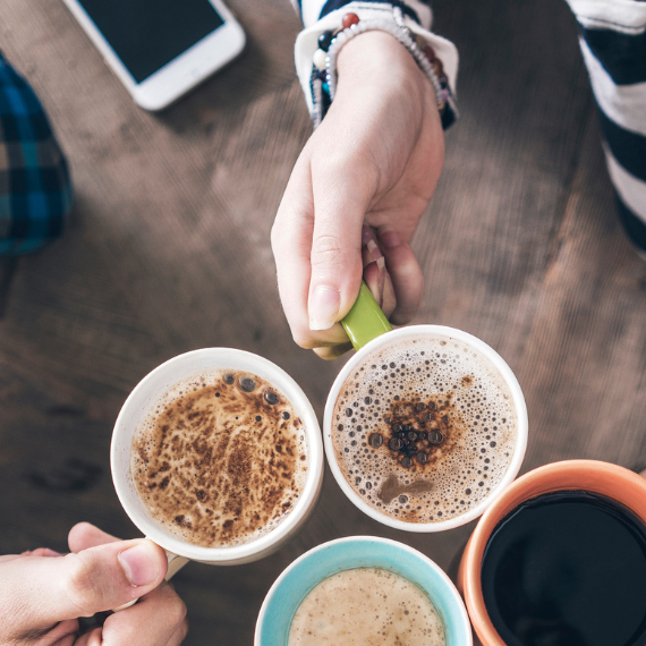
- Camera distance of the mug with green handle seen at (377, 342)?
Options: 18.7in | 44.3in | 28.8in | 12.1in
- 12.1in
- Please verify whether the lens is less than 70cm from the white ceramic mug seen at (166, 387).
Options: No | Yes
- Yes
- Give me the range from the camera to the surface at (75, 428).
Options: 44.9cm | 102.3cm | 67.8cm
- 44.9cm
